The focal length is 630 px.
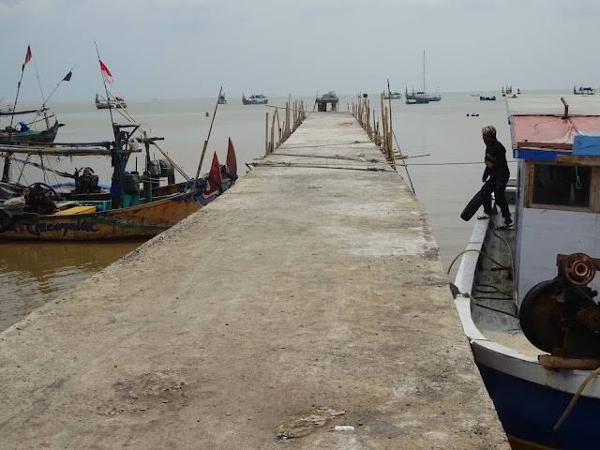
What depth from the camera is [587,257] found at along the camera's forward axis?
3.80 m

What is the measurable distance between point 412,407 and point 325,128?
18.1 metres

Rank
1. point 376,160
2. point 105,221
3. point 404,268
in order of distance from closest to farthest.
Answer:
1. point 404,268
2. point 376,160
3. point 105,221

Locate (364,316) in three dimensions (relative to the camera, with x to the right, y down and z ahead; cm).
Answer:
(37, 53, 370)

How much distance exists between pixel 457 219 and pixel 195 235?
34.7 ft

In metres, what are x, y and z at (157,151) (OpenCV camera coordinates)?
(-8.30, -4.27, 36.81)

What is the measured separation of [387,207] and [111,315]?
370 centimetres

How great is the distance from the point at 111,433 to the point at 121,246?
11.8 meters

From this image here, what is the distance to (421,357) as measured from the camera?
316cm

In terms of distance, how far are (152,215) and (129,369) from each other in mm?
11013

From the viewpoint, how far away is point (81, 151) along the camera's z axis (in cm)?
1390

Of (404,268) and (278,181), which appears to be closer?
(404,268)

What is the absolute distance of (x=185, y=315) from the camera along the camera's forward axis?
147 inches

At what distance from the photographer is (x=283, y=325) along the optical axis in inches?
141

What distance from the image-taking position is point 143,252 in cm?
512

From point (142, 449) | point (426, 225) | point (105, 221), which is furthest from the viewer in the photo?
point (105, 221)

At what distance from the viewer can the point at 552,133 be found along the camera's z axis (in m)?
5.72

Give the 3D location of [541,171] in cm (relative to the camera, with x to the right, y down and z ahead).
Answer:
(213, -48, 559)

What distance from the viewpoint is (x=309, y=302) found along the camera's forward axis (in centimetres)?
394

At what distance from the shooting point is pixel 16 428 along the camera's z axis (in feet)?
8.36

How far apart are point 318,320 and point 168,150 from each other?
3312 centimetres

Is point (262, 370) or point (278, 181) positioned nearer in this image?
point (262, 370)

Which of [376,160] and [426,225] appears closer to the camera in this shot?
[426,225]
